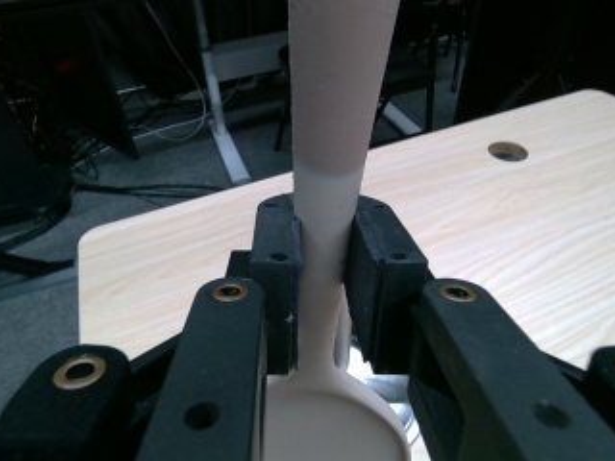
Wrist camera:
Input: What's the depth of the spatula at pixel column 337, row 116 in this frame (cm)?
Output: 7.5 centimetres
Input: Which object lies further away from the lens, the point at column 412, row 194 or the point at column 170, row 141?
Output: The point at column 170, row 141
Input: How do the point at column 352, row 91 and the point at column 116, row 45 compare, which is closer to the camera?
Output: The point at column 352, row 91
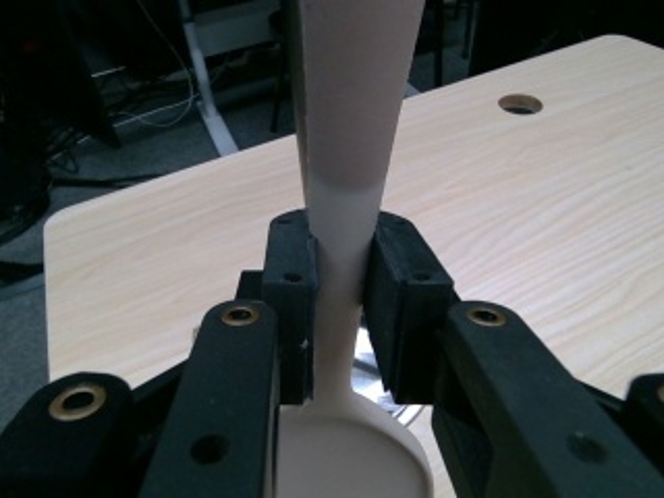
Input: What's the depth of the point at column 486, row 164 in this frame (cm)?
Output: 47.4 centimetres
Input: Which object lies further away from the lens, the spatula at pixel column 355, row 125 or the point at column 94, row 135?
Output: The point at column 94, row 135
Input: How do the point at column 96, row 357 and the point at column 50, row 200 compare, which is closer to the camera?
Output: The point at column 96, row 357
